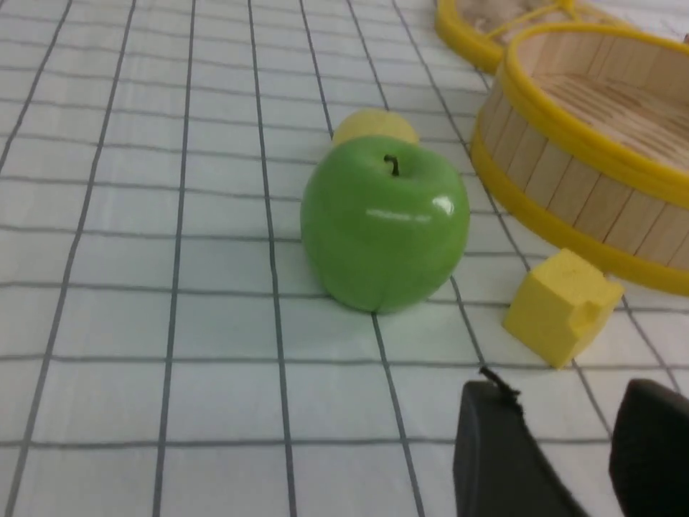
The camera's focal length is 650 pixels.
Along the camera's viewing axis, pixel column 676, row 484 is 10 cm out.
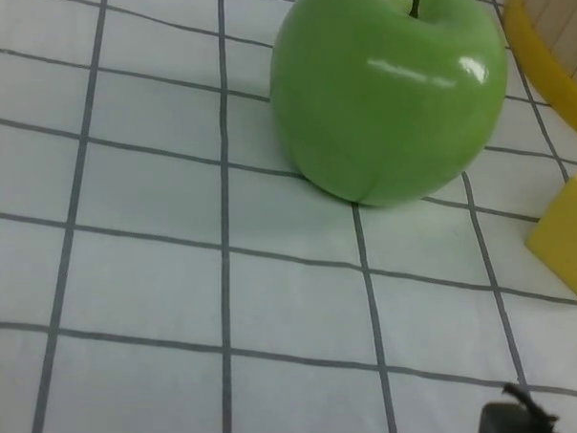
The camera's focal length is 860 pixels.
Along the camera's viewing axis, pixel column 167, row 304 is 25 cm out.
